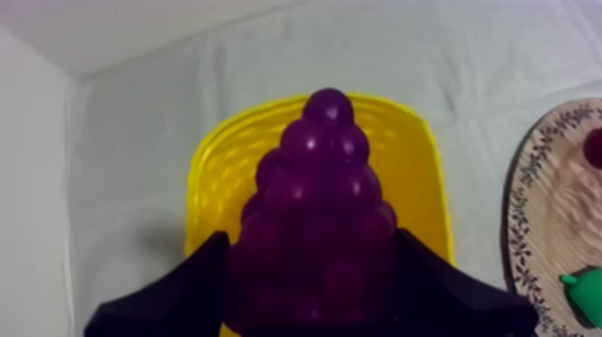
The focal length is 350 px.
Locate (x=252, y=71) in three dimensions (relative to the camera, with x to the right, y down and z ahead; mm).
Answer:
(-61, -126, 423)

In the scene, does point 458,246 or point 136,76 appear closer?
point 458,246

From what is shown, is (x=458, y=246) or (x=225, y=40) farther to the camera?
(x=225, y=40)

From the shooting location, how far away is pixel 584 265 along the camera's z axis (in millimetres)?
279

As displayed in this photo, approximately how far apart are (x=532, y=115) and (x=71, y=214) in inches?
24.39

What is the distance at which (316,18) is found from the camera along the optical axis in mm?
434

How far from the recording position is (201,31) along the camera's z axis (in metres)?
0.459

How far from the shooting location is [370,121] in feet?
0.944

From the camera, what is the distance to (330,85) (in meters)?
0.398

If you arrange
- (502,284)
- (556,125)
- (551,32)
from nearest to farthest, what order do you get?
1. (502,284)
2. (556,125)
3. (551,32)

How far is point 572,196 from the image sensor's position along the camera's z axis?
303mm

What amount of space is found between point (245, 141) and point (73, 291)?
33.3cm

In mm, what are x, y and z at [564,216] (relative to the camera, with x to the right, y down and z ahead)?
(292, 50, 299)

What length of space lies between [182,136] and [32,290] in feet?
0.927

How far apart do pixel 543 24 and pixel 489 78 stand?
0.154 meters

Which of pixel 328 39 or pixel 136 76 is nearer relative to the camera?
pixel 328 39

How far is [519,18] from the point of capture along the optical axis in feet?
1.258

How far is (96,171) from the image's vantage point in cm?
42.2

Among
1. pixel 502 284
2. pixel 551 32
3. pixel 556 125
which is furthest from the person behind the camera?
pixel 551 32

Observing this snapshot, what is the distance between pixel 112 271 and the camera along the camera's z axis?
37.4 centimetres

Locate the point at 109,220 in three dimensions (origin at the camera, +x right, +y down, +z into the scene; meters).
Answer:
(-0.246, 0.063, 0.396)

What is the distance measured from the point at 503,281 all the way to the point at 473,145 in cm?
15.1

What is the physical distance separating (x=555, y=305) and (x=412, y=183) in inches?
8.62
